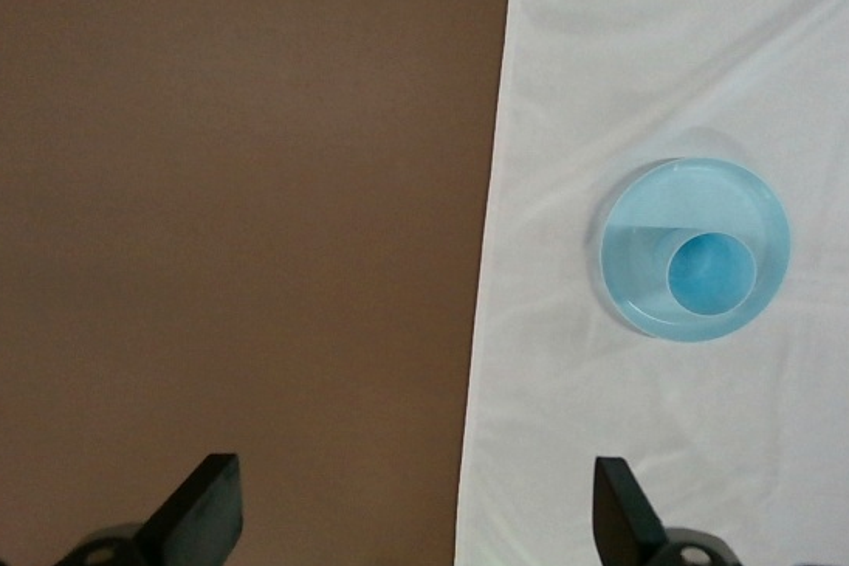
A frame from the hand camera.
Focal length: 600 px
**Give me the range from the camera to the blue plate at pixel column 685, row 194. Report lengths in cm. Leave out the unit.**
59.0

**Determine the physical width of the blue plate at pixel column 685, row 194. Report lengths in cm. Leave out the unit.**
18.4

